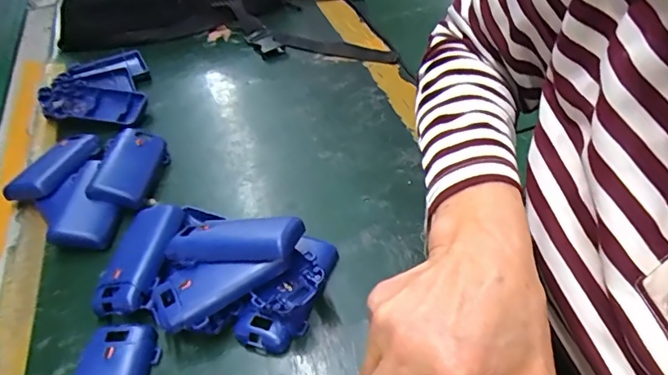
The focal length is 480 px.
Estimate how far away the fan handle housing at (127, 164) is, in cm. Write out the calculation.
Edge pixels: (152, 134), (118, 206)
Actual size ≈ 7.2 cm
Size in pixels = sqrt((152 - 118)^2 + (206 - 134)^2) = 80 px
Distance from the camera = focal length * actual size / size in pixels = 480 * 7.2 / 80 = 43.2 cm
